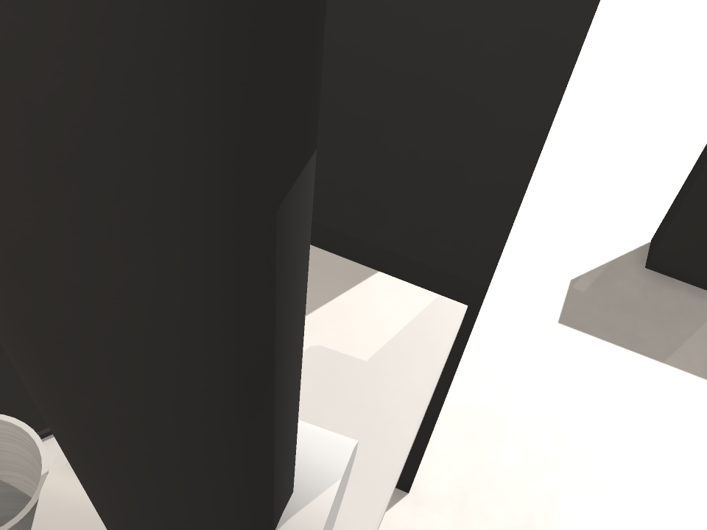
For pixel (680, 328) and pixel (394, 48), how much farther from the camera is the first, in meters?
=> 0.808m
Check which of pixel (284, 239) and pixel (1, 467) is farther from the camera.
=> pixel (1, 467)
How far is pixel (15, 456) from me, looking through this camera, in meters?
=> 0.455m
